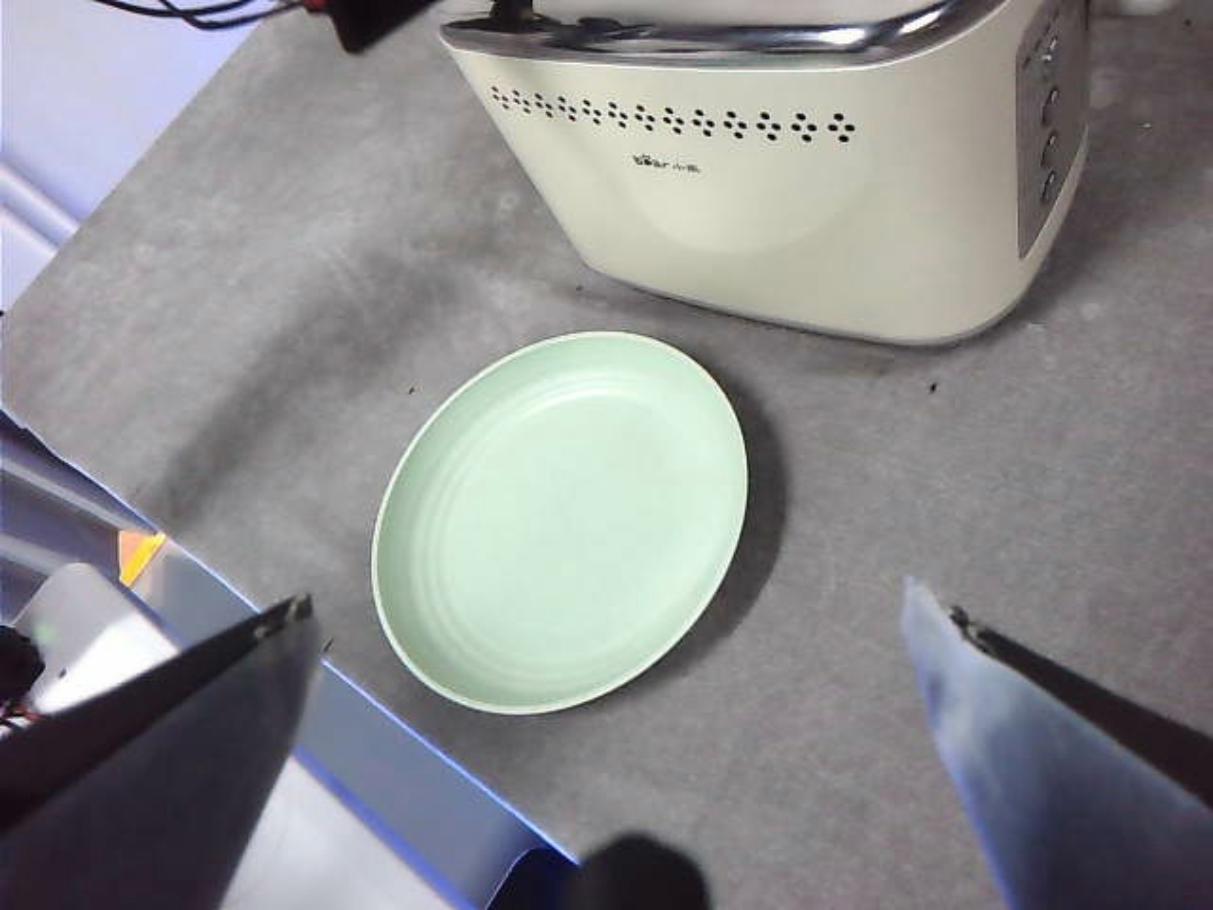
How broad is the plate?
196 millimetres
Estimate how far from the lens the plate is.
454 millimetres
